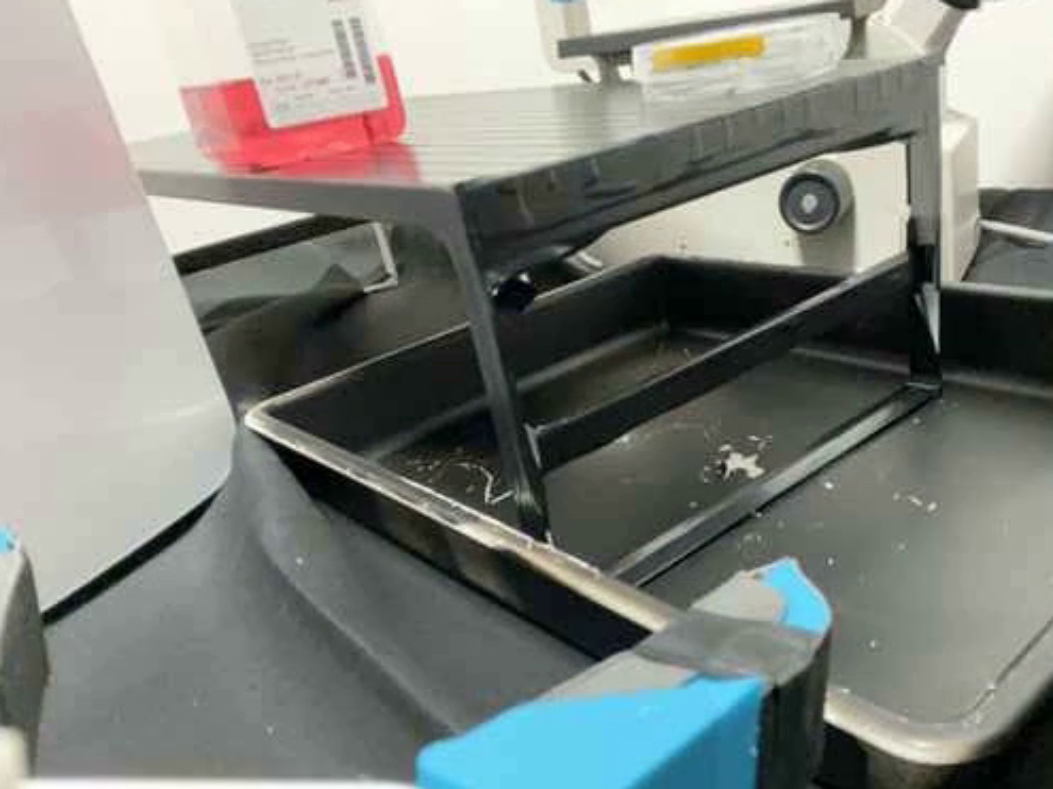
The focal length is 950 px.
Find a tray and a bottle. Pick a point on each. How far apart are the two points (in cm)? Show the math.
Tray: at (975, 543), depth ≈ 34.6 cm
Bottle: at (283, 64), depth ≈ 37.0 cm
Difference across the image ≈ 31.7 cm
Depth difference = 37.0 - 34.6 = 2.4 cm
Total distance = √(difference across the image² + depth difference²) = √(31.7² + 2.4²) = 31.8 cm
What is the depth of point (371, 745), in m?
0.293
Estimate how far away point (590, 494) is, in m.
0.423
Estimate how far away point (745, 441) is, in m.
0.445
